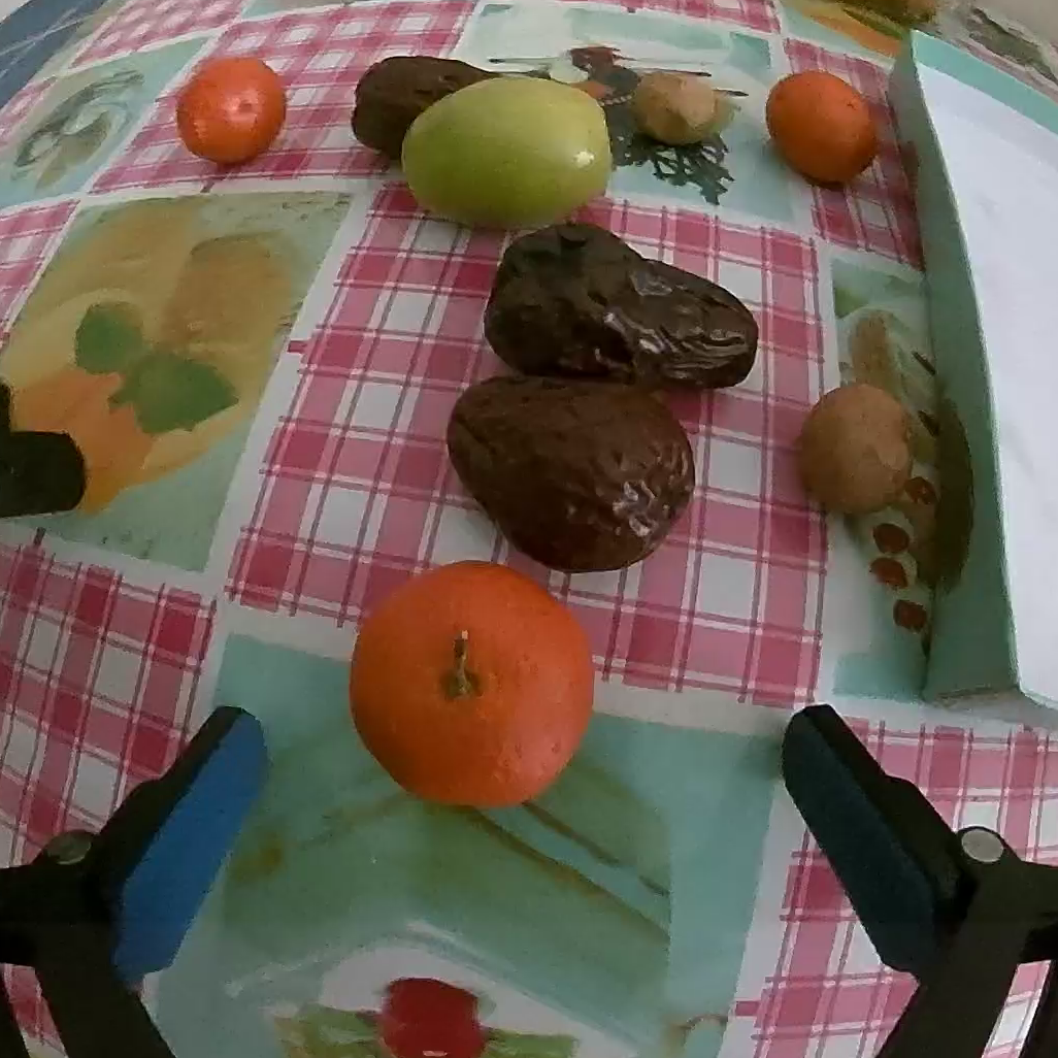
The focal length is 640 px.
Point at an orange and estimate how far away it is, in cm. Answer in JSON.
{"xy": [472, 674], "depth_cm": 8.6}
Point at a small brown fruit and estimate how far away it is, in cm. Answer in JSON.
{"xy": [857, 433], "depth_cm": 10.7}
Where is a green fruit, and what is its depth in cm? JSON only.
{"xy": [513, 149], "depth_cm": 12.1}
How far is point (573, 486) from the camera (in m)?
0.10
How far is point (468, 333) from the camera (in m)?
0.14
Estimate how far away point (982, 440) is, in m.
0.10
